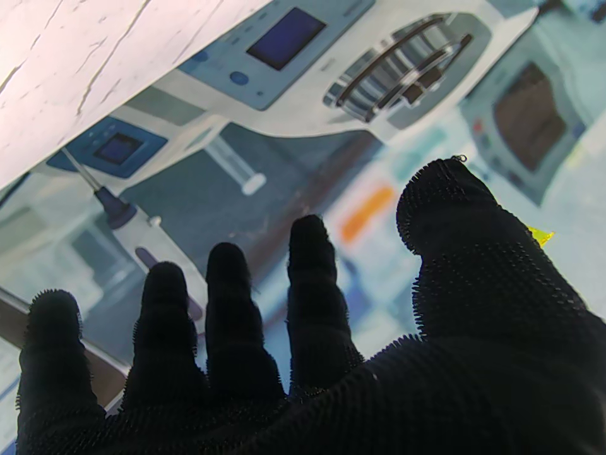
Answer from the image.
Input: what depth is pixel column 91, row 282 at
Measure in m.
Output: About 0.410 meters.
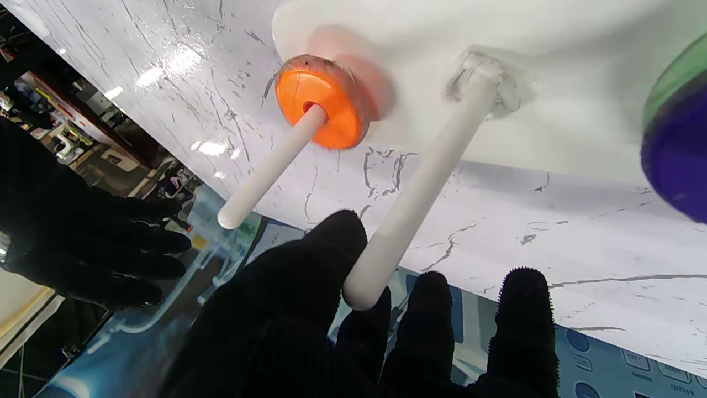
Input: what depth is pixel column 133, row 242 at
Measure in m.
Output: About 0.215 meters.
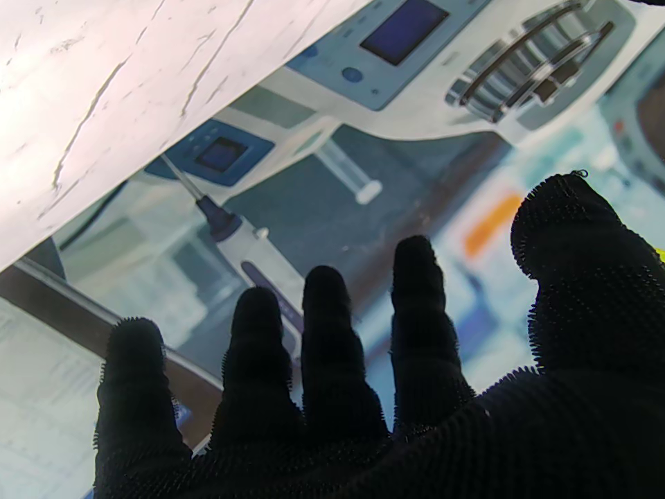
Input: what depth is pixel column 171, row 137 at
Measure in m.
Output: About 0.289 meters.
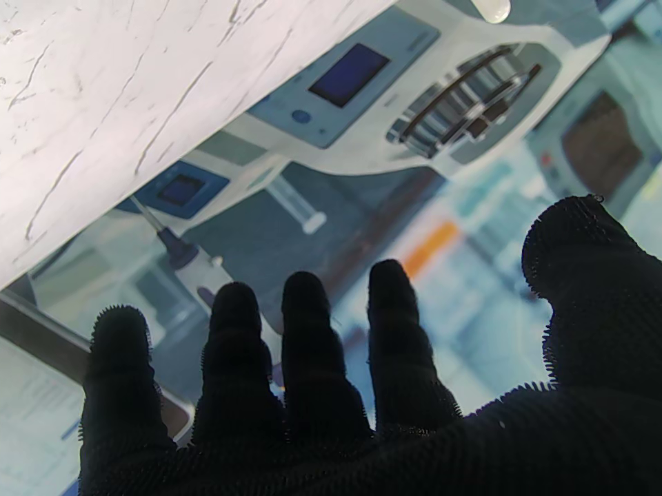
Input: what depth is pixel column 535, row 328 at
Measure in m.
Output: About 0.584 meters.
